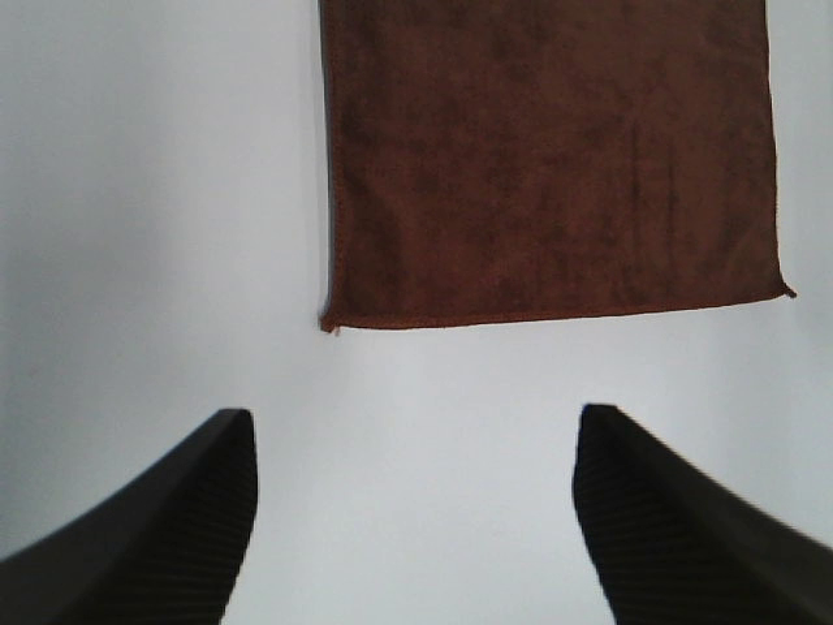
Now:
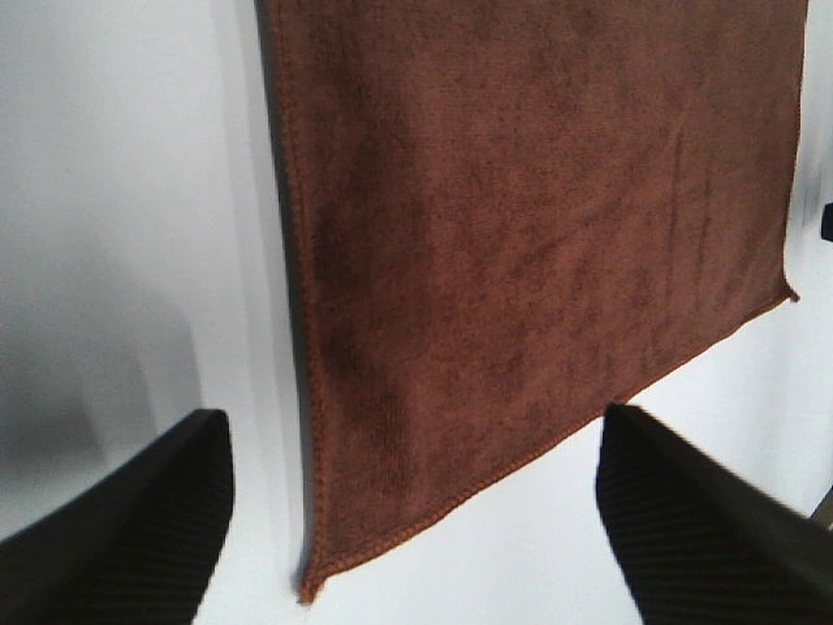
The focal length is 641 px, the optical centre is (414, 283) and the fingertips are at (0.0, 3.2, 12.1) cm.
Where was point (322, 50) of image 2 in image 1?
[351, 13]
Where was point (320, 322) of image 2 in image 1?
[345, 160]
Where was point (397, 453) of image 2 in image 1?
[393, 263]
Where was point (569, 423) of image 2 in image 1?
[540, 309]
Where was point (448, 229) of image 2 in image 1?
[432, 133]
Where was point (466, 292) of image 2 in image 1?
[447, 178]
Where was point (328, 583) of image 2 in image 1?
[343, 330]
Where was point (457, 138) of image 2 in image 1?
[439, 80]
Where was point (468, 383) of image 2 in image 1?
[449, 239]
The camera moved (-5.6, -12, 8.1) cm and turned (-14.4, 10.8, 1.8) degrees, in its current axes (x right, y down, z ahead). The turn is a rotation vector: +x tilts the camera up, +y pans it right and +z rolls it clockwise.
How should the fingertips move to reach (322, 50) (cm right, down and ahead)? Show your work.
Match in image 1: (351, 13)
Lens distortion: small
Without the rotation = (351, 13) rotated by (14.4, -10.8, -1.8) degrees = (190, -218)
Disparity in y = -218 − 50 = -268 px
Pixels from centre = -218 − 283 = -501 px
Depth = (focal length × move down − pixels from centre × move ahead) / disparity = (641 × (-12) − (-501) × 8.1) / (-268) = (-7692 − (-4058.1)) / (-268) = -3633.9 / (-268) = 13.6 cm
Right of the camera = (x − centre x) × depth / focal length = (322 − 414) × 13.6 / 641 = -2.0 cm
Down from the camera = (y − centre y) × depth / focal length = (50 − 283) × 13.6 / 641 = -4.9 cm
Offset = (right, down, depth) − fingertips = (-2.0, -4.9, 13.6) − (0.0, 3.2, 12.1) = (-2.0, -8.1, 1.5) cm
Would the fingertips close on that exact spot? no
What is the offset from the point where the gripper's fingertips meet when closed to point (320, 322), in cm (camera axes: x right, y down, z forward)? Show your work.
Match in image 1: (345, 160)
Lens distortion: small
Without the rotation = (345, 160) rotated by (14.4, -10.8, -1.8) degrees = (199, -25)
Disparity in y = -25 − 322 = -347 px
Pixels from centre = -25 − 283 = -308 px
Depth = (focal length × move down − pixels from centre × move ahead) / disparity = (641 × (-12) − (-308) × 8.1) / (-347) = (-7692 − (-2494.8)) / (-347) = -5197.2 / (-347) = 15.0 cm
Right of the camera = (x − centre x) × depth / focal length = (320 − 414) × 15.0 / 641 = -2.2 cm
Down from the camera = (y − centre y) × depth / focal length = (322 − 283) × 15.0 / 641 = 0.9 cm
Offset = (right, down, depth) − fingertips = (-2.2, 0.9, 15.0) − (0.0, 3.2, 12.1) = (-2.2, -2.3, 2.9) cm
Would the fingertips close on that exact spot? no
